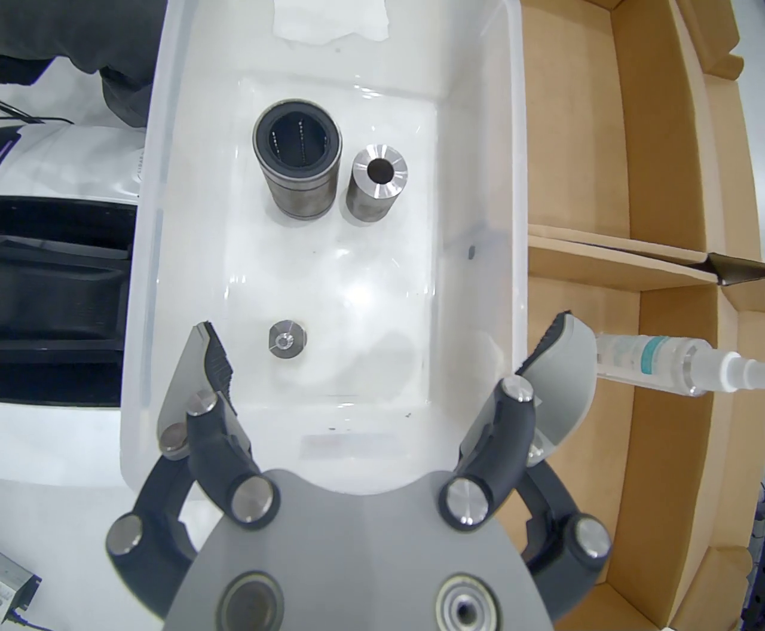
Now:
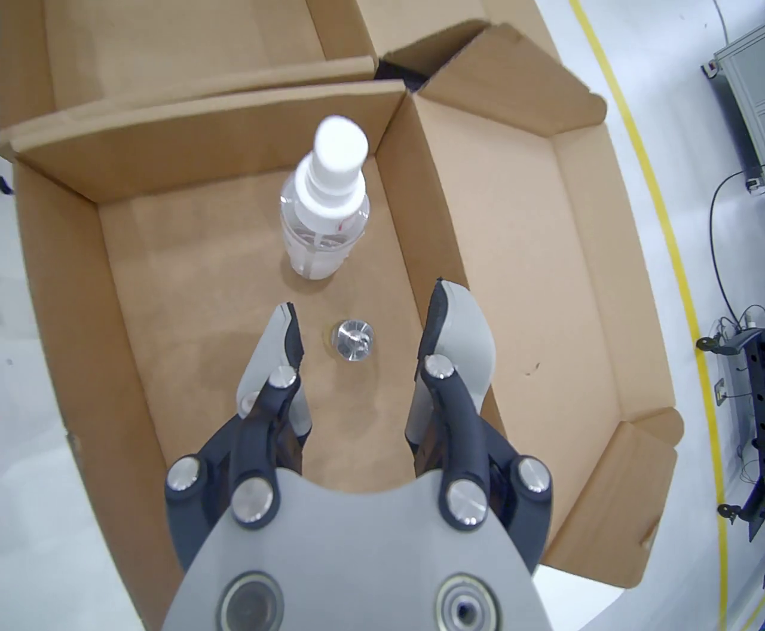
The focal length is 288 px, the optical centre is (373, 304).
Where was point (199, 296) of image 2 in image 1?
hidden
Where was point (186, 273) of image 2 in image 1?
hidden
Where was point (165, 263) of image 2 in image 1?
hidden
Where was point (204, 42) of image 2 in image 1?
[558, 166]
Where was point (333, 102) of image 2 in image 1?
[675, 276]
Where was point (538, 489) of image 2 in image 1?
on the gripper
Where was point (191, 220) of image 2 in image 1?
hidden
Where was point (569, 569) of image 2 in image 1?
out of view
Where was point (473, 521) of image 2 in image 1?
on the gripper
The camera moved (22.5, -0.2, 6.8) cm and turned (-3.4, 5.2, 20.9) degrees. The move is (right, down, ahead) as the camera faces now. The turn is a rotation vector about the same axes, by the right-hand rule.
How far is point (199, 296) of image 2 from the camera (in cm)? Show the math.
Same point in image 1: hidden, so can't triangulate
Depth by eye ≈ 19.8 cm
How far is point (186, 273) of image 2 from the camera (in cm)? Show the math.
Same point in image 1: hidden, so can't triangulate
Depth by eye ≈ 19.6 cm
